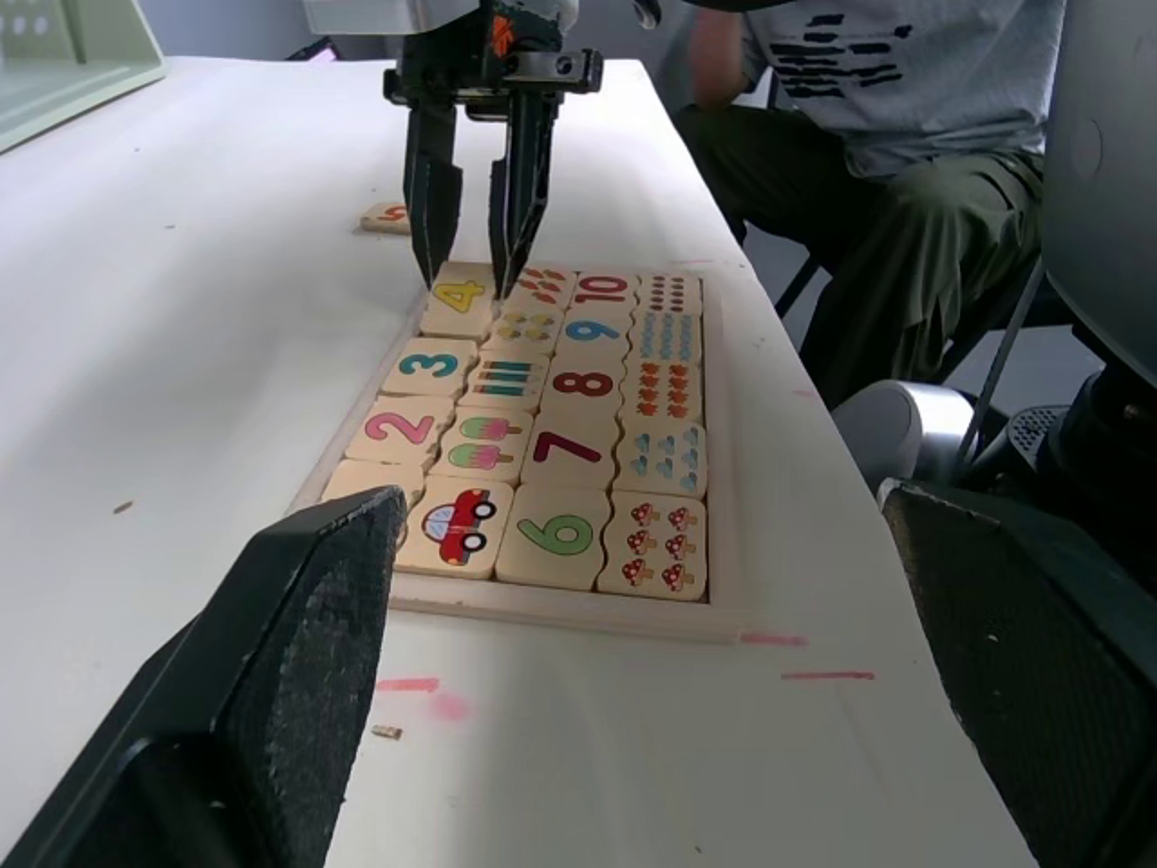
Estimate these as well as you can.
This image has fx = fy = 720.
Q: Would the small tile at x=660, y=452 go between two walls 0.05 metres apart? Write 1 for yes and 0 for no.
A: 1
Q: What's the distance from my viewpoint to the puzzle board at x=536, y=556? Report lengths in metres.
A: About 0.191 metres
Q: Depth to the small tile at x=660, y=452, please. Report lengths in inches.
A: About 8.9 inches
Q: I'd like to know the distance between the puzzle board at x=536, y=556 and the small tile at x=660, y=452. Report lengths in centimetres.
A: About 5.8 centimetres
